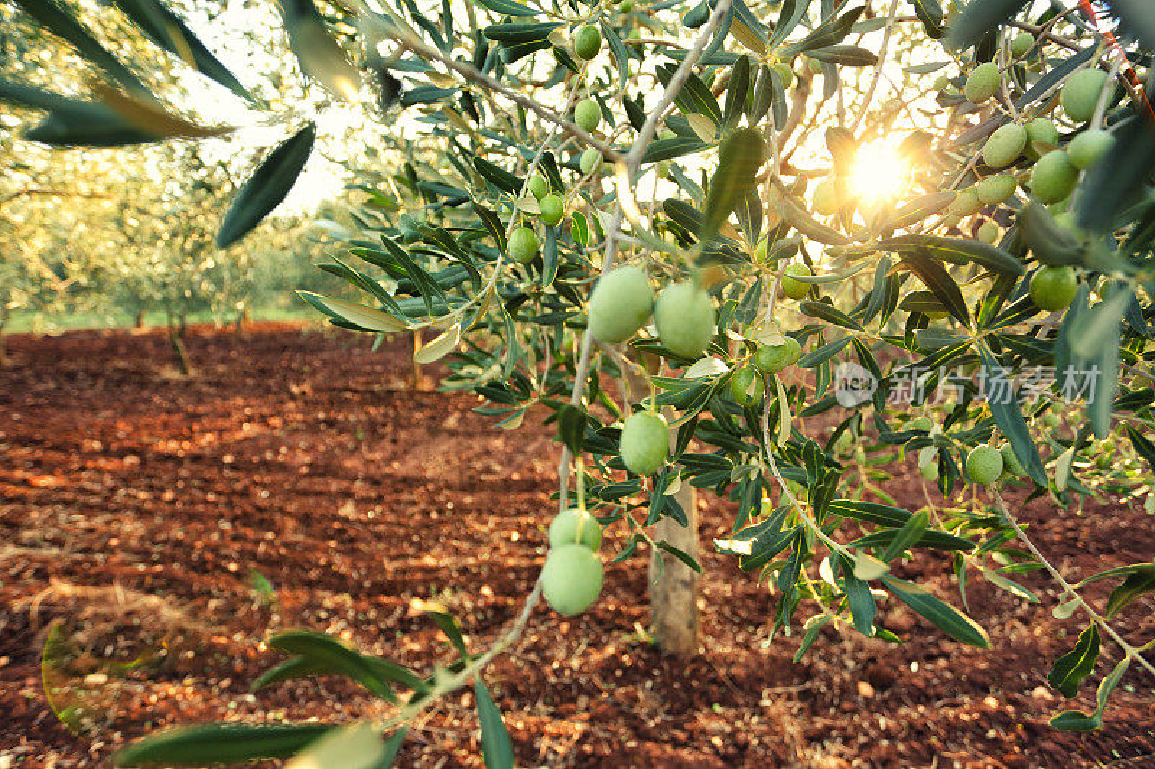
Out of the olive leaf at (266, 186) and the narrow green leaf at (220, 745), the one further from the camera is the olive leaf.
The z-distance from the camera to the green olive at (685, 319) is 180 millimetres.
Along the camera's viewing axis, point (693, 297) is 177 millimetres out.
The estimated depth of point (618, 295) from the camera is 181 millimetres.
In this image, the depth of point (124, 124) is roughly 156 millimetres.
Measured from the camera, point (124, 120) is 156 millimetres away.
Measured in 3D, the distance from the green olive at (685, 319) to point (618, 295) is 19 millimetres.
